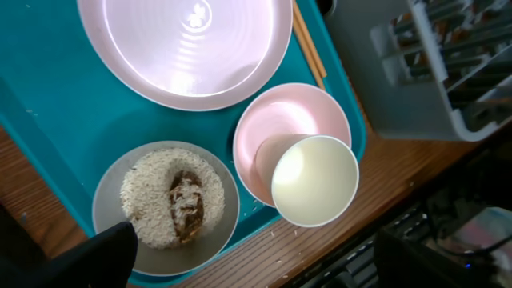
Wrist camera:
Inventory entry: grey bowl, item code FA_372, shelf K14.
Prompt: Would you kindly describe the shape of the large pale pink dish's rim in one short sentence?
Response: The rim of the large pale pink dish is round.

Prompt: Are the jaws nearer the off-white cup at pixel x=314, y=180 or the pink bowl at pixel x=280, y=120?
Response: The off-white cup.

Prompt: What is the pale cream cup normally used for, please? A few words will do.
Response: Holding drinks

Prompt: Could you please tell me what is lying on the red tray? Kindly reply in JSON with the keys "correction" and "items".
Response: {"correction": "The tray is teal, not red.", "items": ["dishes", "a cup", "chopsticks or similar thin sticks"]}

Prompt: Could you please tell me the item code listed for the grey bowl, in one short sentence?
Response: The item code listed for the grey bowl is FA_372.

